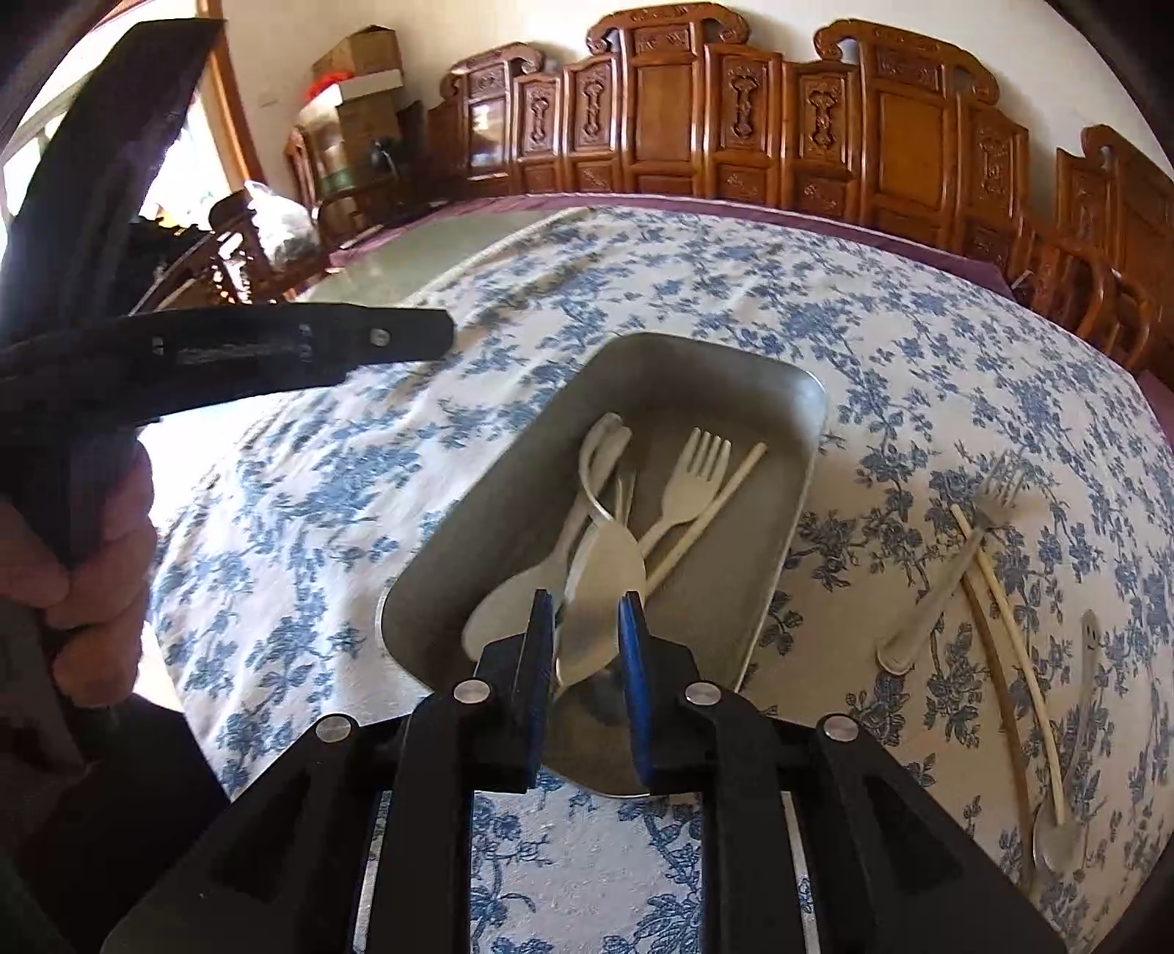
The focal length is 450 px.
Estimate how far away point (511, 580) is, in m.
0.20
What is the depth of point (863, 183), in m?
0.78
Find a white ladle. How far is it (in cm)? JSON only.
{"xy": [503, 614], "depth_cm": 18.5}
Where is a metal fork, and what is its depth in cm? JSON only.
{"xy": [703, 461], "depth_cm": 22.1}
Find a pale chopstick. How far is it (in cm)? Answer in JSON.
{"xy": [711, 511], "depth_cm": 21.4}
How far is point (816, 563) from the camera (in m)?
0.19
